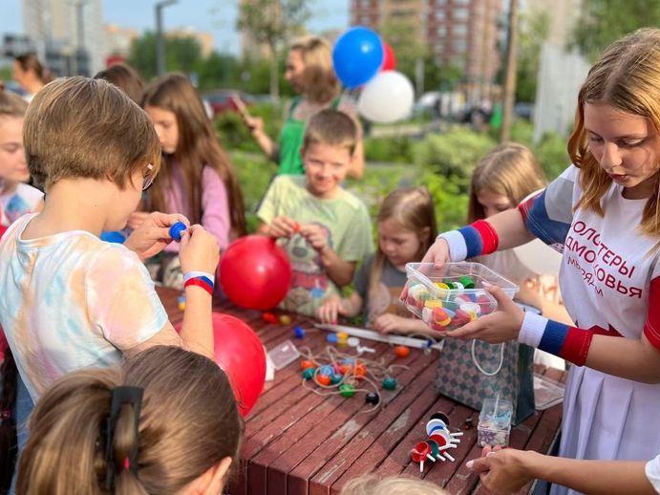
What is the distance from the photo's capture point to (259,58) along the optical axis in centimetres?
4665

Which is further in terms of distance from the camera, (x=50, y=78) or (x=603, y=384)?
(x=50, y=78)

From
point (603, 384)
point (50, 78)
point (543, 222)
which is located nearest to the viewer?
point (603, 384)

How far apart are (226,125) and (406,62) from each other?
62.9ft

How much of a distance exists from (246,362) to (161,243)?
528 millimetres

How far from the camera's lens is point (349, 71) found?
18.2ft

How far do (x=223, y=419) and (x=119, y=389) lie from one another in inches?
10.5

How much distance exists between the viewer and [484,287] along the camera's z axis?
79.8 inches

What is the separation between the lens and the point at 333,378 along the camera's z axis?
2617 millimetres

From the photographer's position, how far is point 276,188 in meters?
3.82

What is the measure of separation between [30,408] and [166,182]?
73.3 inches

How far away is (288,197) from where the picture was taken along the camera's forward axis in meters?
3.78

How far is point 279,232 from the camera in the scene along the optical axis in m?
3.30

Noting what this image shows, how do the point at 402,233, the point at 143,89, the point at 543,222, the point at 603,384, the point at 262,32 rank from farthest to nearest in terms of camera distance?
the point at 262,32
the point at 143,89
the point at 402,233
the point at 543,222
the point at 603,384

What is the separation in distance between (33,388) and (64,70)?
30.9m

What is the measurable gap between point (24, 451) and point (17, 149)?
2.58 metres

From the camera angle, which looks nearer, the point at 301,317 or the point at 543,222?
the point at 543,222

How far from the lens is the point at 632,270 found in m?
1.78

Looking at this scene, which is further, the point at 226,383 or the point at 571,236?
the point at 571,236

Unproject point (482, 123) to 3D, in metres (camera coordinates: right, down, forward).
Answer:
(6.13, -4.96, 26.06)

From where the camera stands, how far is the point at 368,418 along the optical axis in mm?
2362

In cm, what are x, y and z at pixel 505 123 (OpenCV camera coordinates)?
(228, -161, 844)

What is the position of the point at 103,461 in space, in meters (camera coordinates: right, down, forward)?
(-0.43, 0.41, 1.24)
